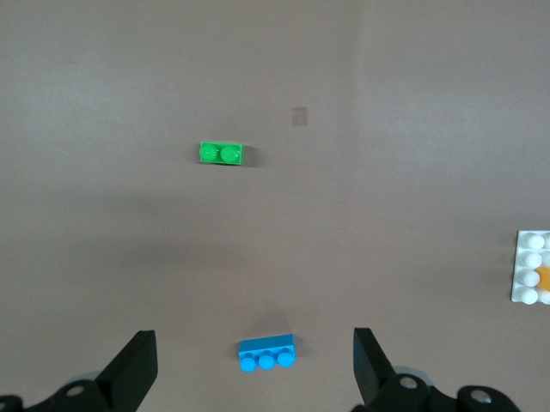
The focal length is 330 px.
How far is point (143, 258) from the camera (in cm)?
57.7
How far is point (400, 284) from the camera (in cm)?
57.7
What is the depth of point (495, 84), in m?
0.522
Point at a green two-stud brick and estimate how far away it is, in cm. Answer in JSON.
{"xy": [212, 152], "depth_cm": 49.6}
